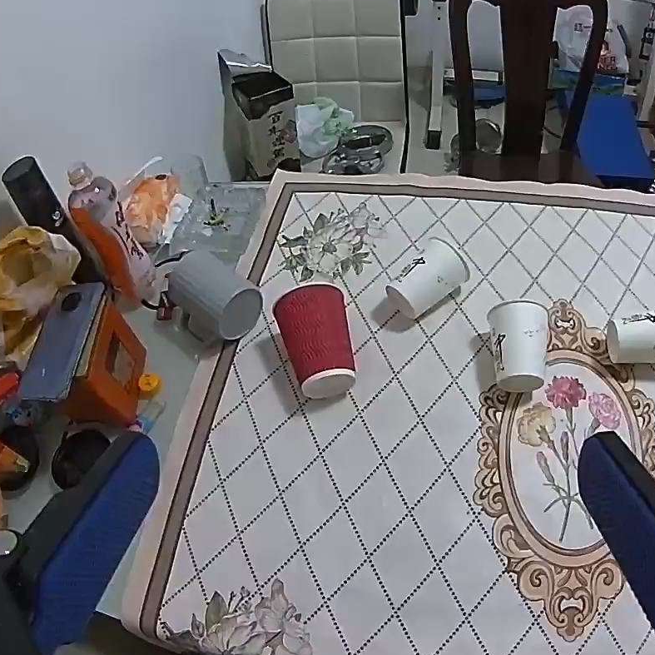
Would the gripper, opening to 20 centimetres, be wide enough for the red ribbed cup at <316, 341>?
=> Yes
Going by the photo, to move the white cup at <429, 279> to where the grey cup at <216, 295> is, would you go right or left?
=> Left
The red ribbed cup at <316, 341> stays put; to reach it, must the dark wooden chair at <520, 71> move farther from the camera or closer to it?
=> Closer
If the robot picked up the white cup at <429, 279> and set it down at the dark wooden chair at <520, 71>, would the object move farther from the camera or closer to the camera?
=> Farther
Taking the grey cup at <216, 295> as the fixed target, in which direction, right or left, must the red ribbed cup at <316, 341> travel within the frame?
=> Left
